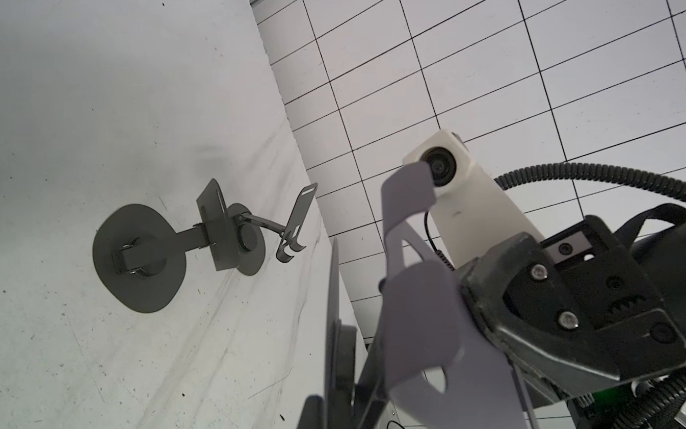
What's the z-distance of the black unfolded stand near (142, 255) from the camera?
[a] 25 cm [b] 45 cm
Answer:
a
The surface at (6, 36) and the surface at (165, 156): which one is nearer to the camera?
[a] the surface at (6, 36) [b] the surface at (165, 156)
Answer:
a
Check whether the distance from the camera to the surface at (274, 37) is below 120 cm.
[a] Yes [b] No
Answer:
a
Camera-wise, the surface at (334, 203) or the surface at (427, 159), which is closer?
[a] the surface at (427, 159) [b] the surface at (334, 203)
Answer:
a
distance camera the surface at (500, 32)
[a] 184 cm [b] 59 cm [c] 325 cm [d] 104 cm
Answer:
b
